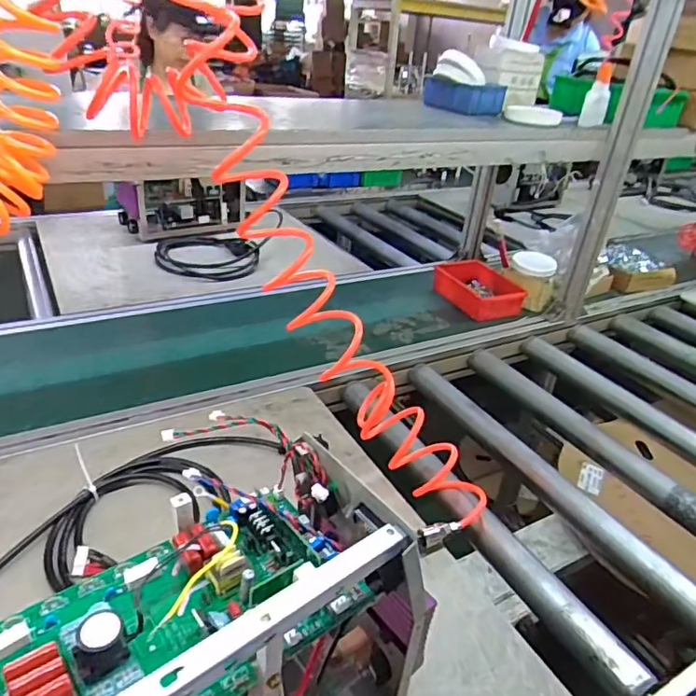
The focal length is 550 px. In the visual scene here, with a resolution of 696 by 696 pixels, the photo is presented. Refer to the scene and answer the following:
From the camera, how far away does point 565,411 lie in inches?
38.07

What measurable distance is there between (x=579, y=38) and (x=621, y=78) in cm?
171.8

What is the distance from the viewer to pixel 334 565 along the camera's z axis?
353mm

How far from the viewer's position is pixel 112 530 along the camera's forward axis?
2.055 feet

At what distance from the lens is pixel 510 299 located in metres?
1.24

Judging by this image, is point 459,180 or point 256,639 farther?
point 459,180

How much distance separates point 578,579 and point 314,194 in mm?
1562

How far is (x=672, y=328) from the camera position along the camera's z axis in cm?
126.7

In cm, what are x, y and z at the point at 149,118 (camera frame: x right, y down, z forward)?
(-23.1, -26.7, 64.0)

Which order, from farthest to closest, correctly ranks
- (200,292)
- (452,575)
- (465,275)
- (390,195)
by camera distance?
(390,195) → (465,275) → (200,292) → (452,575)

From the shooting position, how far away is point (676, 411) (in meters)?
1.08

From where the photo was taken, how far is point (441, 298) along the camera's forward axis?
1.32 m

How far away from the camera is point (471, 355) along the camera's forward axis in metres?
1.12

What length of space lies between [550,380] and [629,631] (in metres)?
0.63

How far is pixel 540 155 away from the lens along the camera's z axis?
100.6cm

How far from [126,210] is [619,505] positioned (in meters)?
1.34

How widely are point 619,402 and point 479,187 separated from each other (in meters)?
0.68

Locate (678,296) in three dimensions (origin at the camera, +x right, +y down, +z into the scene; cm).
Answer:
(82.9, -13.0, 137.5)

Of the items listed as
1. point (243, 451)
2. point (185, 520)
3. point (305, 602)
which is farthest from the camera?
point (243, 451)

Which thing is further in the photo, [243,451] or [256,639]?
[243,451]

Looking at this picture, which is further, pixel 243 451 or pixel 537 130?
pixel 537 130

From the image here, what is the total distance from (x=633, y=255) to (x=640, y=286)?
0.435 feet

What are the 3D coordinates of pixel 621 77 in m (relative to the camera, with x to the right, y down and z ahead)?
(0.520, -0.513, 1.043)
